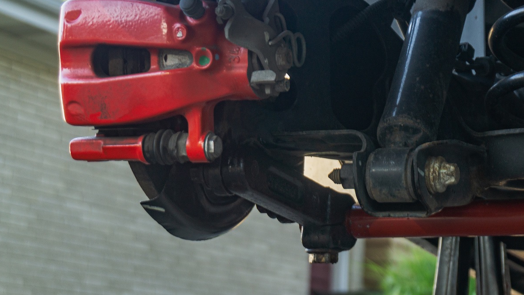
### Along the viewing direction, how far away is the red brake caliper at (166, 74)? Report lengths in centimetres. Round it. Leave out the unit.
107

